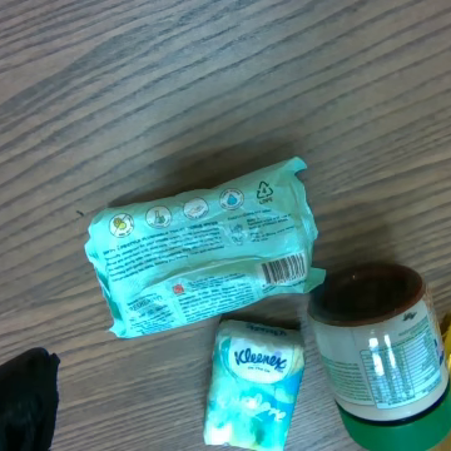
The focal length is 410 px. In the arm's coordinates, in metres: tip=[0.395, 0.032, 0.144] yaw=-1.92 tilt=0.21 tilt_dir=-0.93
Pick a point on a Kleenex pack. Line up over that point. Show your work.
Kleenex pack: pixel (256, 381)
Spot straight below the gripper: (244, 229)
Offset right in the image ≈ 0.006 m
Offset up in the image ≈ -0.089 m
Image right, in the arm's axes = (cos(yaw), sin(yaw)) = (cos(-1.92), sin(-1.92)) = (-0.342, -0.940)
Image up, in the arm's axes = (-sin(yaw), cos(yaw)) = (0.940, -0.342)
Move = offset right × image right + offset up × image up = 0.006 × (-0.342, -0.940) + (-0.089) × (0.940, -0.342) = (-0.086, 0.025) m
Target = tip + move = (0.395, 0.032) + (-0.086, 0.025) = (0.309, 0.057) m
Length of the move = √((-0.086)² + 0.025²) = 0.090 m
Lined up to begin with (within 0.02 m)? 0.090 ≥ 0.02, so no
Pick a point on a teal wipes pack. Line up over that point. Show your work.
Teal wipes pack: pixel (202, 264)
Spot straight below the gripper: (244, 229)
Offset right in the image ≈ -0.023 m
Offset up in the image ≈ -0.019 m
Image right, in the arm's axes = (cos(yaw), sin(yaw)) = (cos(-1.92), sin(-1.92)) = (-0.342, -0.940)
Image up, in the arm's axes = (-sin(yaw), cos(yaw)) = (0.940, -0.342)
Move = offset right × image right + offset up × image up = -0.023 × (-0.342, -0.940) + (-0.019) × (0.940, -0.342) = (-0.010, 0.028) m
Target = tip + move = (0.395, 0.032) + (-0.010, 0.028) = (0.385, 0.060) m
Length of the move = √((-0.010)² + 0.028²) = 0.030 m
Lined up to begin with (within 0.02 m)? 0.030 ≥ 0.02, so no
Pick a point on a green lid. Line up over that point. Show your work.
Green lid: pixel (400, 432)
Spot straight below the gripper: (244, 229)
Offset right in the image ≈ 0.077 m
Offset up in the image ≈ -0.098 m
Image right, in the arm's axes = (cos(yaw), sin(yaw)) = (cos(-1.92), sin(-1.92)) = (-0.342, -0.940)
Image up, in the arm's axes = (-sin(yaw), cos(yaw)) = (0.940, -0.342)
Move = offset right × image right + offset up × image up = 0.077 × (-0.342, -0.940) + (-0.098) × (0.940, -0.342) = (-0.118, -0.039) m
Target = tip + move = (0.395, 0.032) + (-0.118, -0.039) = (0.277, -0.007) m
Length of the move = √((-0.118)² + (-0.039)²) = 0.124 m
Lined up to begin with (within 0.02 m)? 0.124 ≥ 0.02, so no
